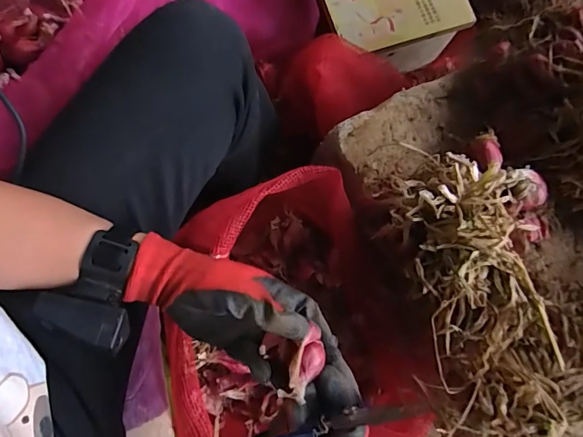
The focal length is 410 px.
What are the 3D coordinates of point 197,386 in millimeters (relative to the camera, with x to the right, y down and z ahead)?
(-116, 203, 505)

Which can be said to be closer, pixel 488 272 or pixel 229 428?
pixel 488 272

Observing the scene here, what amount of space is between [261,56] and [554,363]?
1.976 feet

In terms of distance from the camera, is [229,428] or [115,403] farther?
[229,428]

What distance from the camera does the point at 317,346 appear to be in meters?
0.35

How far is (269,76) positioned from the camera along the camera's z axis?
740 millimetres

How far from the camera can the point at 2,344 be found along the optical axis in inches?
10.36

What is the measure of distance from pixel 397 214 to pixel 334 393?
0.19m

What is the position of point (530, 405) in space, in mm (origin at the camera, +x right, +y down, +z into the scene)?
(220, 173, 417)

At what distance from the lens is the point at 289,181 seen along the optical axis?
46.3 centimetres

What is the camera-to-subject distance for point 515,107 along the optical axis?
1.649 ft

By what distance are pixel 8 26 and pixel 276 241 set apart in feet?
1.39

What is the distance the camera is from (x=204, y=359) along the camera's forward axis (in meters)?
0.51

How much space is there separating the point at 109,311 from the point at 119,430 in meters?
0.15

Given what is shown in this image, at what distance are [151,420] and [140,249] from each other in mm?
244

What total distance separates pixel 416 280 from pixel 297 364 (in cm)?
16.7

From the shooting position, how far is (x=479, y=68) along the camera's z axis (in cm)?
51.9

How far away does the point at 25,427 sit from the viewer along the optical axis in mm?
260

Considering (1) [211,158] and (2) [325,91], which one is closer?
(1) [211,158]

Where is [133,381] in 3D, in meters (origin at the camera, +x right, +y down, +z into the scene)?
(-0.173, 0.178, 0.448)

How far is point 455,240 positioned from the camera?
0.41 m

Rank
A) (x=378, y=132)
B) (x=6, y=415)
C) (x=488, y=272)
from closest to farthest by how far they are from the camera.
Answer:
(x=6, y=415) → (x=488, y=272) → (x=378, y=132)

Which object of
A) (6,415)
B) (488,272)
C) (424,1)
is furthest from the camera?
(424,1)
